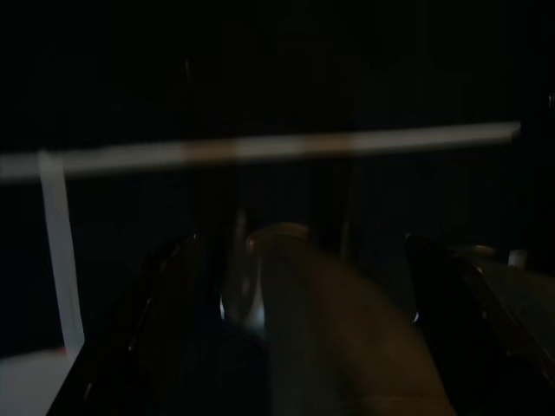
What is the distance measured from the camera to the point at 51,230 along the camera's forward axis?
0.591m

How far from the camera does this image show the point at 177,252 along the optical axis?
0.300 ft

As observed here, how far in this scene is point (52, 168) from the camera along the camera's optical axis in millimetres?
579

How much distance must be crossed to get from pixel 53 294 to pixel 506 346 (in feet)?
2.309

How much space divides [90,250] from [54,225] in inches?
2.76

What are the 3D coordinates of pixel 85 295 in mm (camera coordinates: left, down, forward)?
(340, 155, 620)

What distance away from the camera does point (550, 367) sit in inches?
2.36

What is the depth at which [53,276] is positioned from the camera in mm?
602

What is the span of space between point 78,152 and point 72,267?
19.8 cm

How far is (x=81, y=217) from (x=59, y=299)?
0.496 feet

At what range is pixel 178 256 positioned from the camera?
0.299 ft

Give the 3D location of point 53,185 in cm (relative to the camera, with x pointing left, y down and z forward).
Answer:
(37.4, -3.8, 58.2)

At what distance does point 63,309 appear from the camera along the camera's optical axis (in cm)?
61.5

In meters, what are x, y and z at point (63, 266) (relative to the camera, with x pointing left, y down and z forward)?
(0.370, 0.100, 0.605)

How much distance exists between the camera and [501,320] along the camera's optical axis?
0.226ft

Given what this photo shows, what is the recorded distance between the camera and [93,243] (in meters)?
0.610
